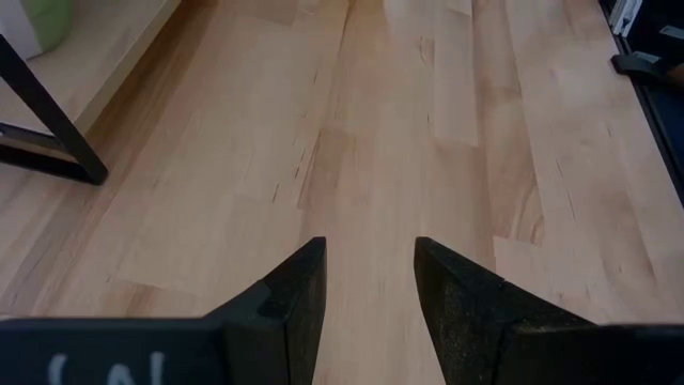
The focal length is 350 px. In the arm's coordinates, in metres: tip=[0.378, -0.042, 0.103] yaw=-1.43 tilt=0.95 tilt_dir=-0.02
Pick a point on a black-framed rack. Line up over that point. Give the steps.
Black-framed rack: pixel (87, 170)
Spot straight below the gripper: (321, 330)
Gap right in the picture ≈ -0.140 m
Gap up in the picture ≈ 0.073 m
Picture right, in the arm's axes = (cos(yaw), sin(yaw)) = (cos(-1.43), sin(-1.43)) = (0.140, -0.990)
Picture up, in the arm's axes = (-sin(yaw), cos(yaw)) = (0.990, 0.140)
Move = gap right * picture right + gap up * picture up = -0.140 * (0.140, -0.990) + 0.073 * (0.990, 0.140) = (0.053, 0.149) m
New position = tip + move = (0.378, -0.042) + (0.053, 0.149) = (0.431, 0.107) m
Length of the move = sqrt(0.053^2 + 0.149^2) = 0.158 m
Lined up already (within 0.02 m)? 0.158 >= 0.02, so no
